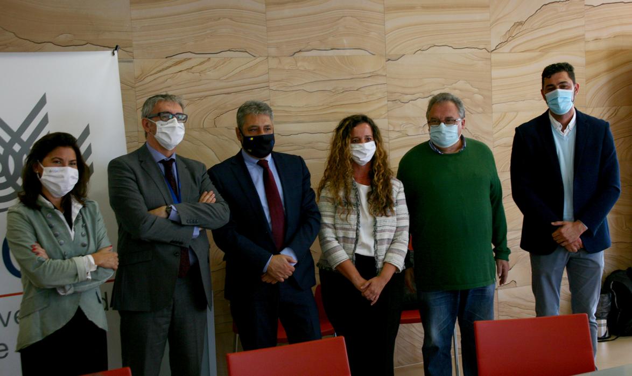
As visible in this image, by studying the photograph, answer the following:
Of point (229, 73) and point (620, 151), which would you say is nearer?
point (229, 73)

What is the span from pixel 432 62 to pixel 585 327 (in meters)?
2.65

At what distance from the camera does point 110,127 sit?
3.38 meters

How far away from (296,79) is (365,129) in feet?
3.57

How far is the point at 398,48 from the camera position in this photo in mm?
4141

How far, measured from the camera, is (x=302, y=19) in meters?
3.87

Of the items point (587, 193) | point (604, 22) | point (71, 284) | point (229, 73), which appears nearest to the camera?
point (71, 284)

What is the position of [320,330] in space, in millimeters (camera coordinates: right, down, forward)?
(25, 782, 3027)

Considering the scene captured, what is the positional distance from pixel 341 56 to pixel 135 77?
4.71 feet

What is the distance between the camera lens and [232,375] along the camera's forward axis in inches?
70.9

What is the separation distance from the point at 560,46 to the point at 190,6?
2999mm

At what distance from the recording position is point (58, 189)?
8.59 ft

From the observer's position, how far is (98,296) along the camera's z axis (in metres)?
2.70

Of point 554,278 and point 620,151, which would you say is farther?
point 620,151

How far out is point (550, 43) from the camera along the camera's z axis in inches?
179

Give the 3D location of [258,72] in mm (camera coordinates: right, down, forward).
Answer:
(-399, -792, 3795)

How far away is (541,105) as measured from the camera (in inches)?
179

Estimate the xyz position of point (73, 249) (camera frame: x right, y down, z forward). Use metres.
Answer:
(-1.15, 0.29, 2.62)

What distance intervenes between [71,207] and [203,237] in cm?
66

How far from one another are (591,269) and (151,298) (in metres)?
2.42

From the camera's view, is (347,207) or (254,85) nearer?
(347,207)

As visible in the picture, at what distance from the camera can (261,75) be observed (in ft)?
12.5

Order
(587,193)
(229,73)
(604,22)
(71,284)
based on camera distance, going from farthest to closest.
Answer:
(604,22)
(229,73)
(587,193)
(71,284)
